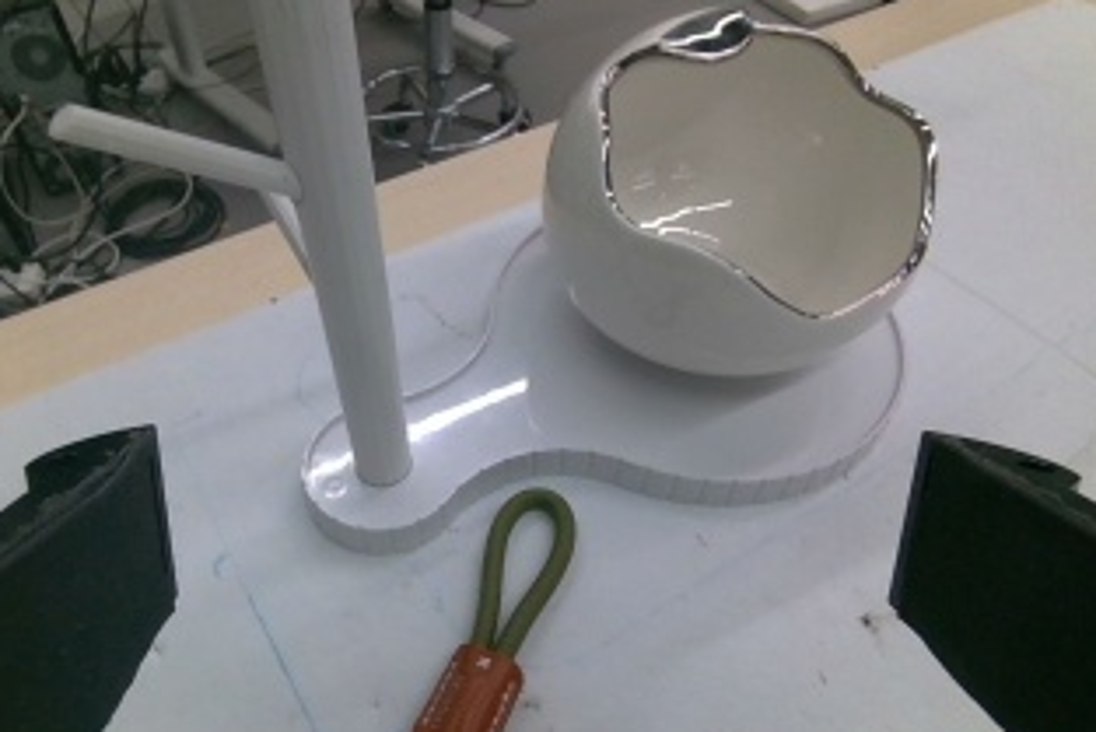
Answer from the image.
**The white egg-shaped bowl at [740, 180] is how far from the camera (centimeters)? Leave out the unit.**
30.9

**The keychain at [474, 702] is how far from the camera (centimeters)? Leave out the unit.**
22.1

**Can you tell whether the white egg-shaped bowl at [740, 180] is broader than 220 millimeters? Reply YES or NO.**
NO

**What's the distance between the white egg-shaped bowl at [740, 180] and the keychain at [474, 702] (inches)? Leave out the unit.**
9.0

